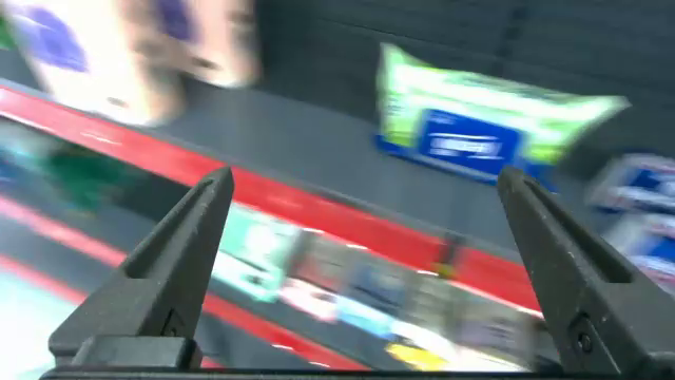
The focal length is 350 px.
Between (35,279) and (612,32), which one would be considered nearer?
(612,32)

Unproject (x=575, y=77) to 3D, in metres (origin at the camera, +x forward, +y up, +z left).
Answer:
(0.448, 0.145, -0.308)

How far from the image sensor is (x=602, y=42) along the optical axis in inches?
16.31

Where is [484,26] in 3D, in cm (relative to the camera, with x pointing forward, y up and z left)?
(45.0, 21.2, -19.1)

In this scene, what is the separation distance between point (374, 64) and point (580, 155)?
0.305 meters

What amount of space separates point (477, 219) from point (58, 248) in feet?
4.337

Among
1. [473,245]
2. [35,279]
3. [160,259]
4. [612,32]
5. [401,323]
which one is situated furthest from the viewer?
[35,279]

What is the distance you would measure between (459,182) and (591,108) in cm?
12.7

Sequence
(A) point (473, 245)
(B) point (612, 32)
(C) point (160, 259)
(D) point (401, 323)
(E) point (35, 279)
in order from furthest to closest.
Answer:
(E) point (35, 279)
(D) point (401, 323)
(B) point (612, 32)
(A) point (473, 245)
(C) point (160, 259)

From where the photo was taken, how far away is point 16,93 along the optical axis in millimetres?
474

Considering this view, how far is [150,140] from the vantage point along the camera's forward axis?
397 millimetres

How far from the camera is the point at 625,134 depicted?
450 millimetres

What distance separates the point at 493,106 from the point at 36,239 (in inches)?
56.28

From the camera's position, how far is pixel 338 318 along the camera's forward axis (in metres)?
0.666

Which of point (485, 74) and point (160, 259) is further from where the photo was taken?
point (485, 74)

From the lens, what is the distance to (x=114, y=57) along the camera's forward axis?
35.1 cm

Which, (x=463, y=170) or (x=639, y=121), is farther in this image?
(x=639, y=121)

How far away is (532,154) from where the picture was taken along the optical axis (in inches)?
12.48

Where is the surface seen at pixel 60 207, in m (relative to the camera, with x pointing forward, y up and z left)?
(0.834, -0.044, 0.676)

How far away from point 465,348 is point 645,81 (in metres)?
0.468

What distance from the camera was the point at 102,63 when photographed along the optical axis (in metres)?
0.361

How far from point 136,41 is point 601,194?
489 mm

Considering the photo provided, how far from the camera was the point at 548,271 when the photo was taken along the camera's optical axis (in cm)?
9.6
